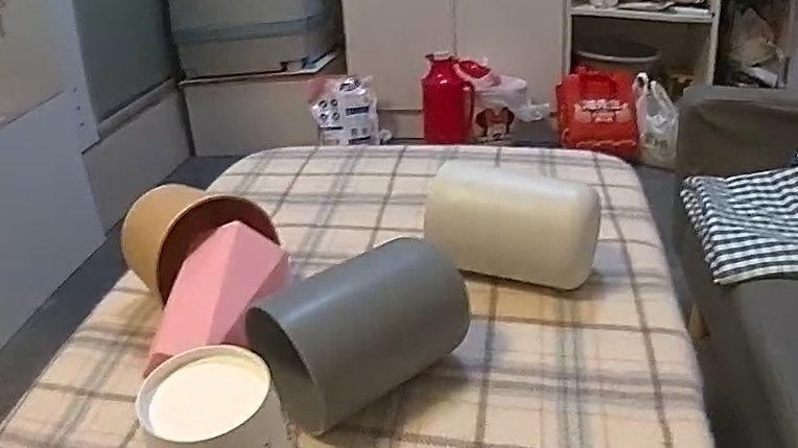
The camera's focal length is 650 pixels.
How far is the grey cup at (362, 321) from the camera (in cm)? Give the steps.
True span ~ 6.6 cm
Edges: (332, 268), (398, 385)
Span in pixels = sqrt((398 - 332)**2 + (385 - 268)**2) = 134 px
Depth = focal length * true span / span in pixels = 650 * 6.6 / 134 = 32.0 cm
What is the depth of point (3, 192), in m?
1.197
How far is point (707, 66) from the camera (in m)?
1.919
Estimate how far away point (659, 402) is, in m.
0.325
